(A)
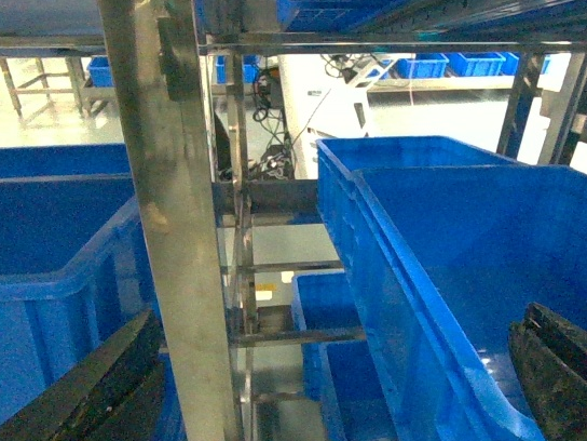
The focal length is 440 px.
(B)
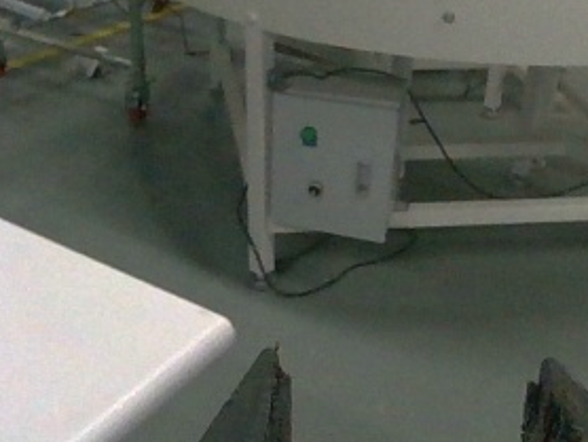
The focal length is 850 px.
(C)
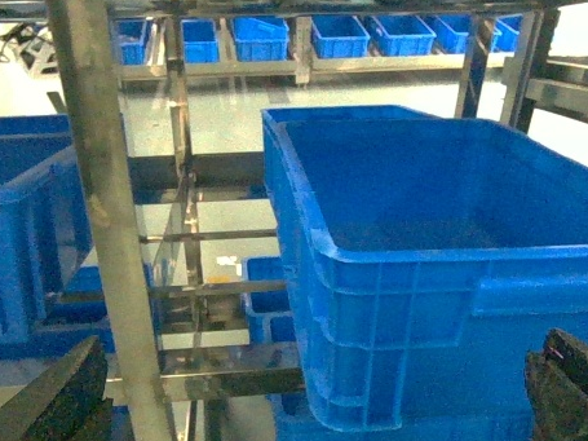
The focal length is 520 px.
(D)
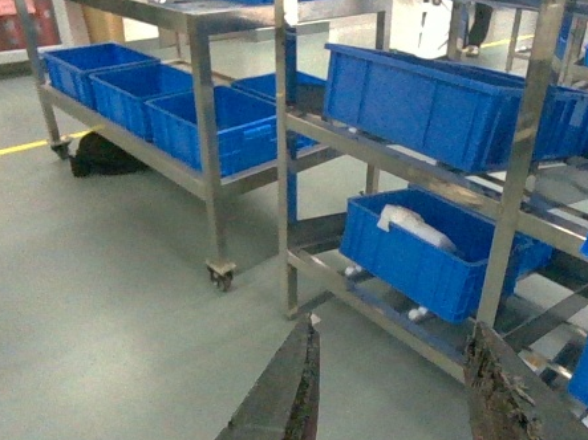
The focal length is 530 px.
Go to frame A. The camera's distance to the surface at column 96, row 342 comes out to 41 cm.
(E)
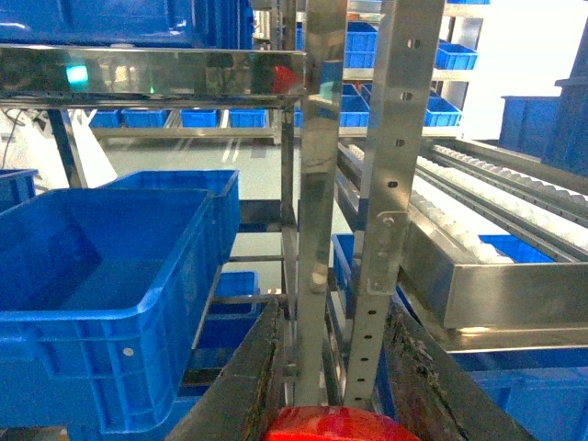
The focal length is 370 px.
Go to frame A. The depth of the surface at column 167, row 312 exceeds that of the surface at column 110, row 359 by 17 cm.
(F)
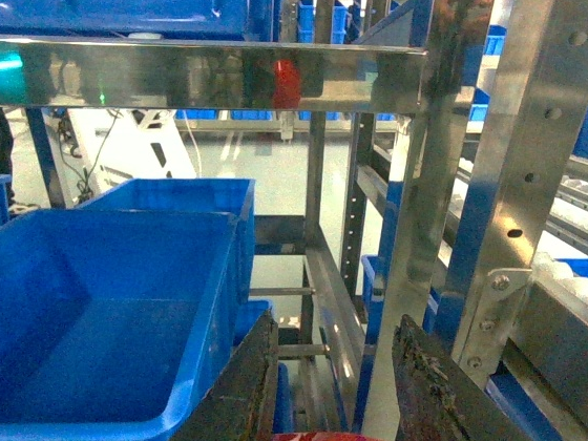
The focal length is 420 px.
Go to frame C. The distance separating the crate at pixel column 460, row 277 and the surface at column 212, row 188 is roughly 91 cm.
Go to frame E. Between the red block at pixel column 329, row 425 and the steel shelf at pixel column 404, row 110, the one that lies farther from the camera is the steel shelf.
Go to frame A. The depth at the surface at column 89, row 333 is 40 cm.
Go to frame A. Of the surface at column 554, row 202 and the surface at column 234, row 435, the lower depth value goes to the surface at column 234, row 435.
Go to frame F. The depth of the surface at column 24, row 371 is 55 cm.
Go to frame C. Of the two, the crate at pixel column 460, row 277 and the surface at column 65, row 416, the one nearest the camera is the surface at column 65, row 416.
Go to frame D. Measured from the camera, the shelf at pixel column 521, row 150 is 85 cm away.
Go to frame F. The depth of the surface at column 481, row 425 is 7 cm.
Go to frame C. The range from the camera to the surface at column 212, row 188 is 121 cm.
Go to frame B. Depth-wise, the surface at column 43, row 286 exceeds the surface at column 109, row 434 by 12 cm.
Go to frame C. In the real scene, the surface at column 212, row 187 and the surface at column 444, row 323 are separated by 90 cm, point to point.
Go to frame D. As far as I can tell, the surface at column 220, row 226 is 172 cm from the camera.
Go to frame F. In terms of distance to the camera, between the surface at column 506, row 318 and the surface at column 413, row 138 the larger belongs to the surface at column 506, row 318.
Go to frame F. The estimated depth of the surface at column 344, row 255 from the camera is 111 cm.
